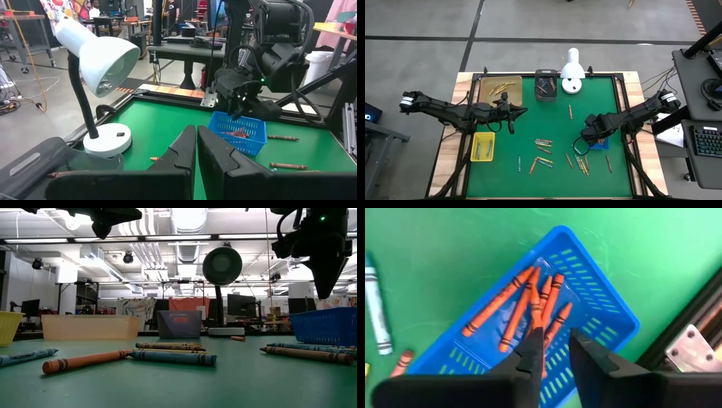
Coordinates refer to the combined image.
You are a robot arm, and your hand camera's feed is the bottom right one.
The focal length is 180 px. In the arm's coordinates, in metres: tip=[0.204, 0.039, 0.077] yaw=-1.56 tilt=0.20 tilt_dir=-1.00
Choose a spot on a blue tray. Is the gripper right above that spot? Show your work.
Blue tray: at (610, 313)
Spot straight below the gripper: (541, 307)
Error right in the picture: about 0.063 m
Error up in the picture: about -0.004 m
Picture right, in the arm's axes = (cos(yaw), sin(yaw)) = (cos(-1.56), sin(-1.56)) = (0.011, -1.000)
Picture up, in the arm's axes = (-sin(yaw), cos(yaw)) = (1.000, 0.011)
Move = error right * picture right + error up * picture up = 0.063 * (0.011, -1.000) + (-0.004) * (1.000, 0.011) = (-0.003, -0.063) m
Goal = tip + move = (0.204, 0.039) + (-0.003, -0.063) = (0.201, -0.024) m
Distance to move = sqrt((-0.003)^2 + (-0.063)^2) = 0.063 m
Lined up (within 0.02 m)? 0.063 >= 0.02, so no
